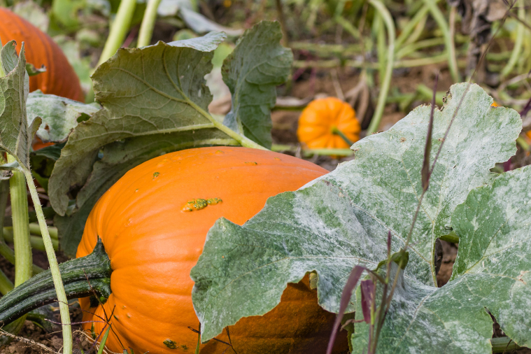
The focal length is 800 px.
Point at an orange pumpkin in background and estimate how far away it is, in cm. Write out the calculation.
Pixel: (328, 124)
Opposite edges: (298, 126), (359, 123)
Size in the image = √((359 − 298)² + (126 − 123)²) = 61 px
Actual size ≈ 11.3 cm
Distance from the camera = focal length × actual size / size in the image = 800 × 11.3 / 61 = 148.2 cm
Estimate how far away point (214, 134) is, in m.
0.899
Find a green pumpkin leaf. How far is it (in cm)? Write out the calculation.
Pixel: (164, 110)
Opposite edges: (48, 182), (279, 47)
Size in the image = √((279 − 48)² + (182 − 47)²) = 268 px
Actual size ≈ 28.7 cm
Distance from the camera = focal length × actual size / size in the image = 800 × 28.7 / 268 = 85.7 cm
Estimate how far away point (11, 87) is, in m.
0.722
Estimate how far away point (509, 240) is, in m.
0.670
